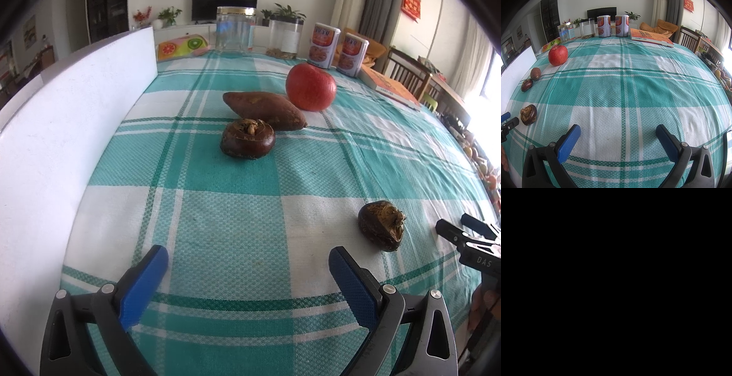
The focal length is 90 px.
Operator: Estimate how far the book @ column 651, row 37 lies from the point at column 611, row 36 in the physical scene.
Robot: 19.5 centimetres
Operator: Please give distance of the point at column 620, row 125 from the point at column 596, row 24.
Robot: 49.1 centimetres
Operator: please estimate depth for the point at column 641, row 138
Robot: 10.2 centimetres
Operator: Checking: how far is the book @ column 651, row 37 from my camera right now?
Robot: 30.2 centimetres
Operator: Could you estimate how far the point at column 596, row 24 is from the camera?
Robot: 33.2 centimetres
Operator: Which sits closer to the camera, the point at column 549, row 96 or the point at column 600, row 35, in this frame?
Robot: the point at column 549, row 96
Operator: I'd like the distance from the camera to the point at column 670, row 159.
Robot: 6.1 centimetres
